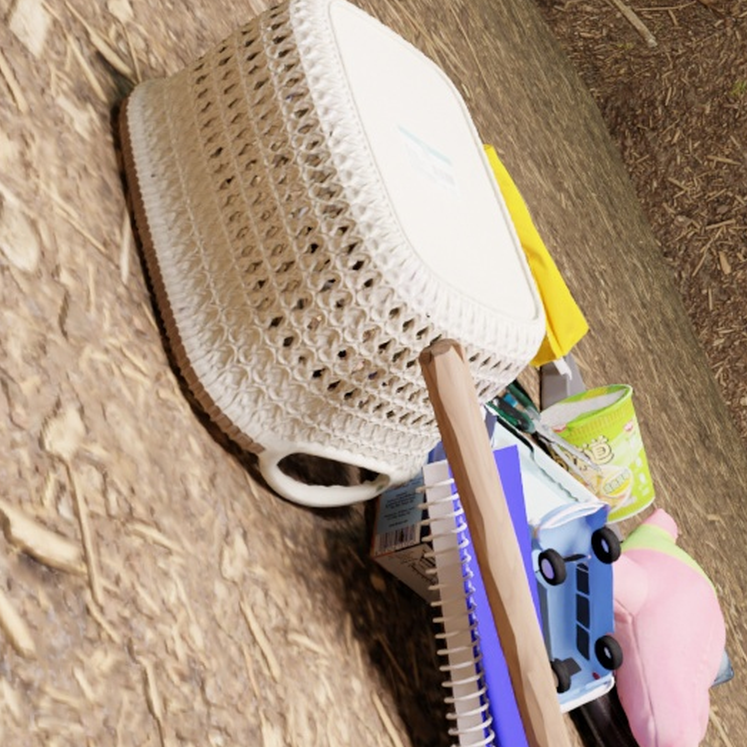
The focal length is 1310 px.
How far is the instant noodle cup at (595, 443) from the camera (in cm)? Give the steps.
Edge pixels: (585, 390), (615, 523)
Physical size: about 12.7 cm
Apparent size = sqrt((615 - 585)^2 + (523 - 390)^2) = 136 px
Distance from the camera = focal length * physical size / apparent size = 1310 * 12.7 / 136 = 122.3 cm
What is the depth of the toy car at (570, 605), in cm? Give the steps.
Edge pixels: (569, 504), (599, 697)
Physical size: about 12.8 cm
Apparent size = sqrt((599 - 569)^2 + (697 - 504)^2) = 195 px
Distance from the camera = focal length * physical size / apparent size = 1310 * 12.8 / 195 = 86.0 cm
